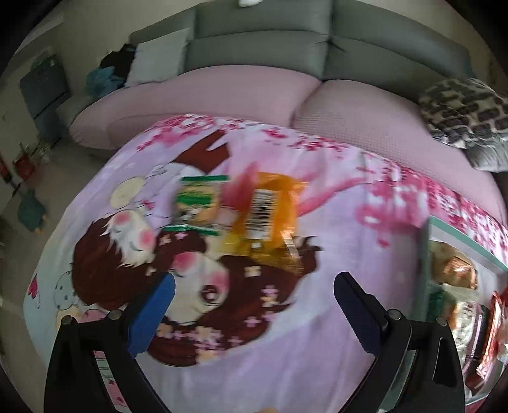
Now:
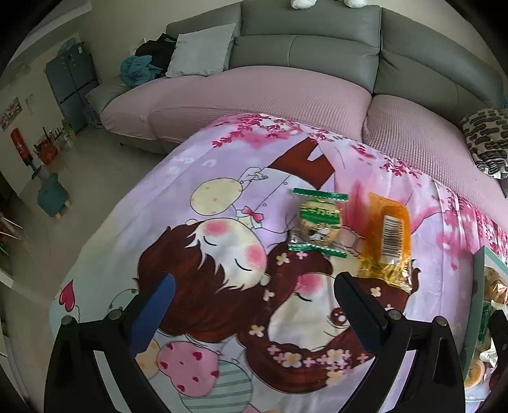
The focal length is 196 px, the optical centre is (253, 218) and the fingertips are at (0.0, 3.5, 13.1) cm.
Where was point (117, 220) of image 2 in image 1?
[65, 221]
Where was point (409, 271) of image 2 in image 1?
[295, 248]
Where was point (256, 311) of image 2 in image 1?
[141, 284]
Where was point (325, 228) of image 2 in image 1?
[196, 209]
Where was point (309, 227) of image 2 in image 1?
[181, 209]
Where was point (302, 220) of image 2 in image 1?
[177, 204]
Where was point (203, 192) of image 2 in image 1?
[119, 191]
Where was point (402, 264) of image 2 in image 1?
[276, 239]
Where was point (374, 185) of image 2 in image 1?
[273, 163]
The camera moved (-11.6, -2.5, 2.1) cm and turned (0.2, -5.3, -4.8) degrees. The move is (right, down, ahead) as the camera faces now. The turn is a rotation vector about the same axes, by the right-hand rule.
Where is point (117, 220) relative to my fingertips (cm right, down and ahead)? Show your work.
In image 1: (65, 221)
Lens distortion: too large to triangulate
Estimated depth ~ 23.8 cm
Right of the camera ~ -19.9 cm
Down from the camera ~ 0.3 cm
Offset = (right, down, depth) - fingertips = (-19.9, 0.3, 23.8) - (0.0, 3.5, 13.1) = (-19.9, -3.2, 10.7) cm
Would the fingertips close on that exact spot? no
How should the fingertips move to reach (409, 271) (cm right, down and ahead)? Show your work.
In image 1: (295, 248)
Lens distortion: too large to triangulate
Estimated depth ~ 14.8 cm
Right of the camera ~ 16.1 cm
Down from the camera ~ 5.4 cm
Offset = (right, down, depth) - fingertips = (16.1, 5.4, 14.8) - (0.0, 3.5, 13.1) = (16.1, 1.9, 1.7) cm
Would the fingertips close on that exact spot? no
